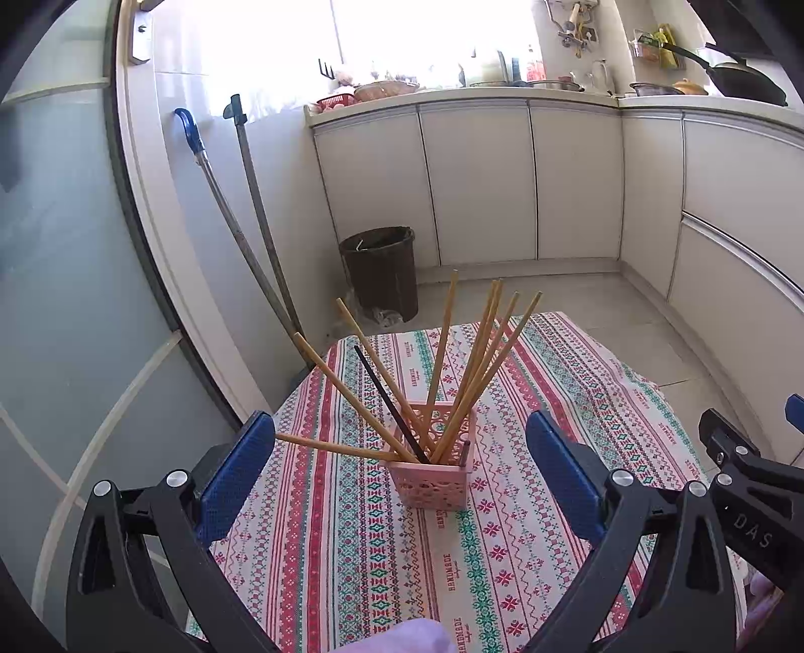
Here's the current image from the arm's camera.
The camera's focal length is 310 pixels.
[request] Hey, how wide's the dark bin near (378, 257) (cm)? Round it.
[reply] 22
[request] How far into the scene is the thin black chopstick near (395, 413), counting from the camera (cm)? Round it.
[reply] 26
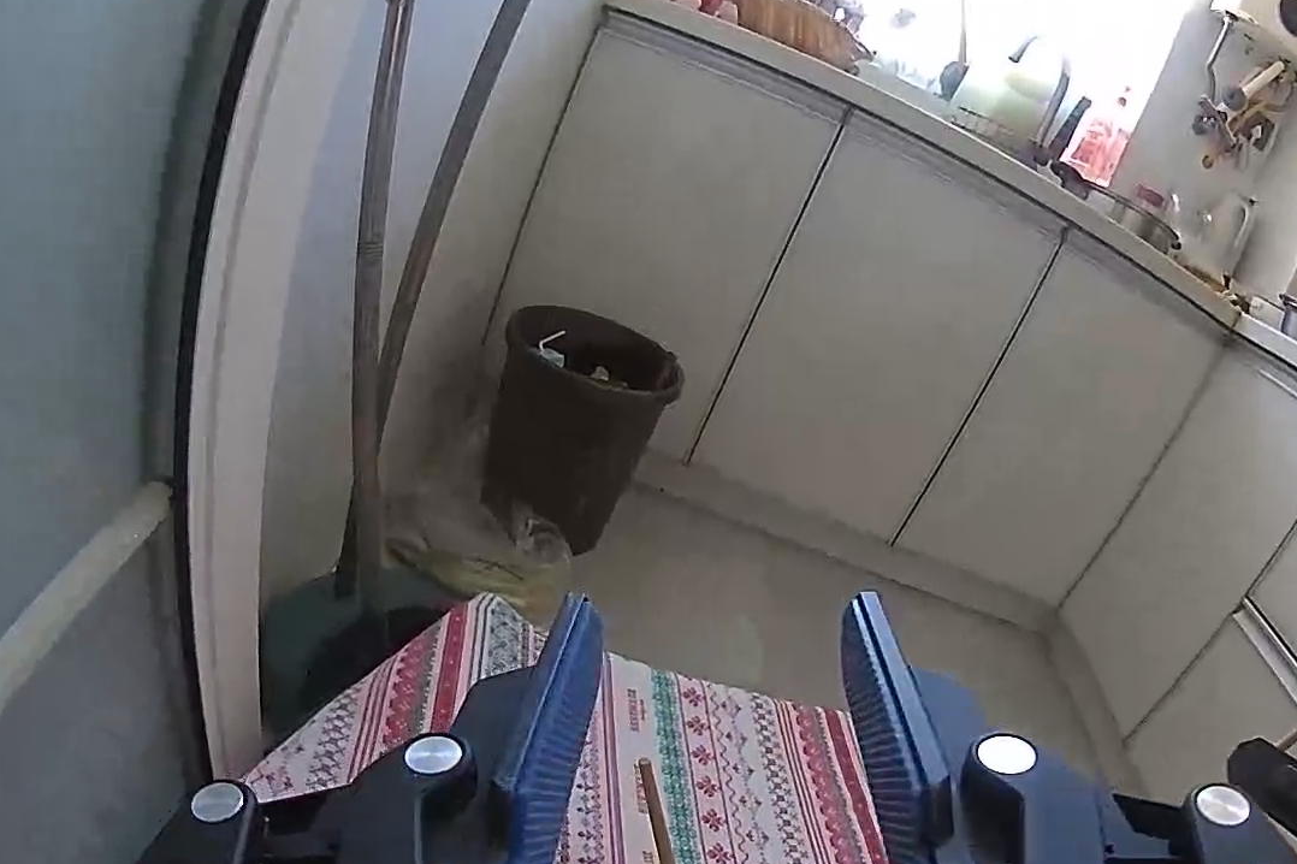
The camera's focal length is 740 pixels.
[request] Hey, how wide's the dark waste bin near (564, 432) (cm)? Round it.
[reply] 22
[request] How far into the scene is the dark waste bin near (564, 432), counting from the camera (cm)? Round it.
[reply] 95
